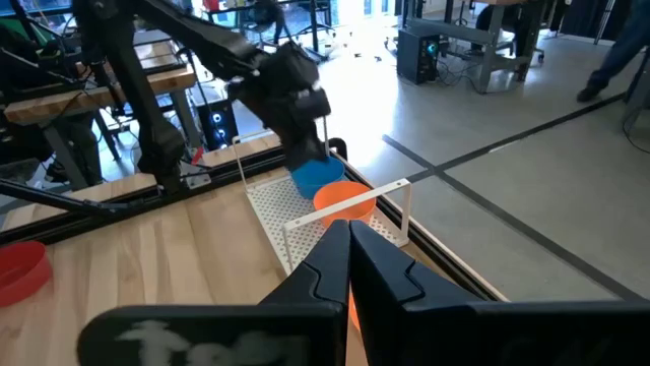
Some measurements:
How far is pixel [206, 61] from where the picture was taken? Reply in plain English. The distance from the camera to pixel [206, 61] is 1.6 feet.
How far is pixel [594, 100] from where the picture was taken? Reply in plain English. The distance from the camera to pixel [594, 100] is 10.0 feet.
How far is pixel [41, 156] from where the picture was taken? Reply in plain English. The distance from the camera to pixel [41, 156] is 5.2 feet.
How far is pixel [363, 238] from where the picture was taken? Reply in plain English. The distance from the camera to pixel [363, 238] is 0.3 feet.
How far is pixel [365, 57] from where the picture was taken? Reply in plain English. The distance from the camera to pixel [365, 57] is 14.8 feet.
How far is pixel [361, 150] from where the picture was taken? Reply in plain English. The distance from the camera to pixel [361, 150] is 8.4 feet.
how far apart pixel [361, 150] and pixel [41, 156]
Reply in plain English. Measured in 3D, the distance from pixel [361, 150] to pixel [41, 156] is 6.3 feet.
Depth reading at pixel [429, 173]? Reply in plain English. The distance from the camera to pixel [429, 173] comes out to 7.4 feet.
